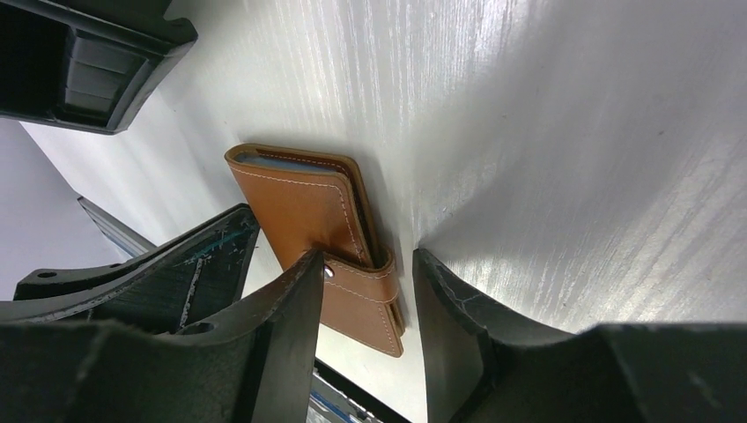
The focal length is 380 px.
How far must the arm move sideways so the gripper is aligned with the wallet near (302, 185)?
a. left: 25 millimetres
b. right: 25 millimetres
a. left: 25 millimetres

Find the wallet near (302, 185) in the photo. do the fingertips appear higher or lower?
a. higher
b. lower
b. lower

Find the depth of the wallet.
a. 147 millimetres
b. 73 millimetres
a. 147 millimetres

